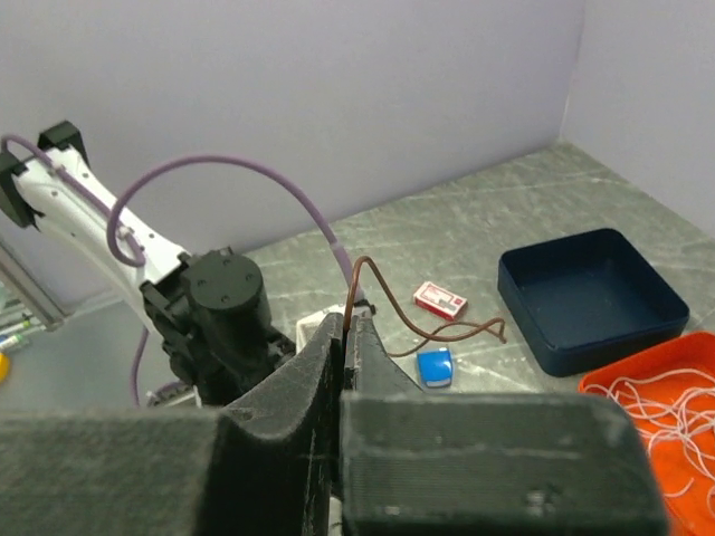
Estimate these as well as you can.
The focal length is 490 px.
more distant: the surface at (708, 419) or the surface at (356, 139)	the surface at (356, 139)
more remote of the surface at (403, 467) and the surface at (275, 290)	the surface at (275, 290)
depth reading for the surface at (621, 102)	81.7 centimetres
3D distance between the surface at (145, 376) and the surface at (356, 139)	49.9 centimetres
